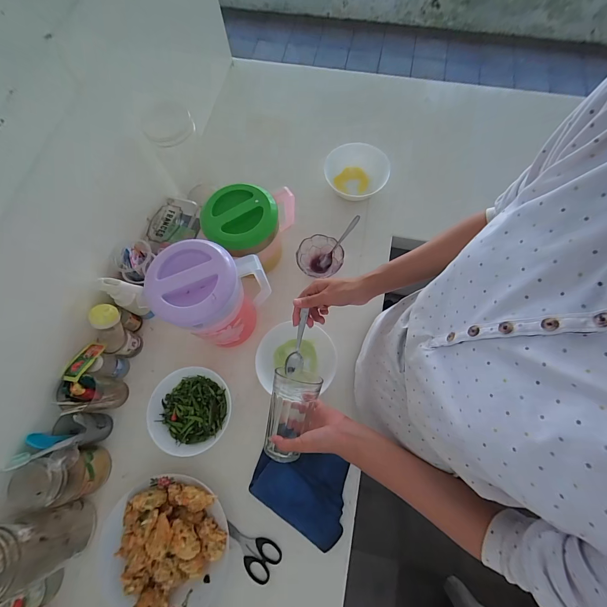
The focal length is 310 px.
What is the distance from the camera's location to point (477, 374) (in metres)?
0.253

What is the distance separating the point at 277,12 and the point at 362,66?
28.40 inches

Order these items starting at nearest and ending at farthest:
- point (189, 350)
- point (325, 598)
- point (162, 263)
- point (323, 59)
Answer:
point (162, 263) → point (325, 598) → point (189, 350) → point (323, 59)

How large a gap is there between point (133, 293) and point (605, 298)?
60.4cm

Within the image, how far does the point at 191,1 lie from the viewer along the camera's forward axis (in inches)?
28.76

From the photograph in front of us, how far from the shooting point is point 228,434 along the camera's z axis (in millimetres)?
560

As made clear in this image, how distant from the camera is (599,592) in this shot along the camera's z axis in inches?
7.68

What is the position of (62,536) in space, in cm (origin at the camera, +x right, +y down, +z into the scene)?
(-38.0, 36.7, 48.6)

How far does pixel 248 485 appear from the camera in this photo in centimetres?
53.7

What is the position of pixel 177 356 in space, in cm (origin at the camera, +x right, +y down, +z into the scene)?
(-25.7, 10.9, 63.0)

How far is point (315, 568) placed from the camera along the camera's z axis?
49.6 cm

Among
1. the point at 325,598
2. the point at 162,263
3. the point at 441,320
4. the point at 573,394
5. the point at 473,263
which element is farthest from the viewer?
the point at 325,598

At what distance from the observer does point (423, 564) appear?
115.0cm

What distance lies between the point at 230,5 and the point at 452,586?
129.86 inches

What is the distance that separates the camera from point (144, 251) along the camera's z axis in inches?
23.41

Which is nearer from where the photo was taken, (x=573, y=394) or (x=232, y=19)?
(x=573, y=394)

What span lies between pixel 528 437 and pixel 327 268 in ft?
1.599

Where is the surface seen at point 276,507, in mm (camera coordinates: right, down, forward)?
(-45, 342, 518)

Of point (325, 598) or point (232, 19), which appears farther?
point (232, 19)

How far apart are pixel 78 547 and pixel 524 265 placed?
0.723 metres

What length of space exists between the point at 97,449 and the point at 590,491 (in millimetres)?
676

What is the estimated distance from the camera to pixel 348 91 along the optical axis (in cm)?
85.1

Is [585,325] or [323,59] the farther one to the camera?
[323,59]
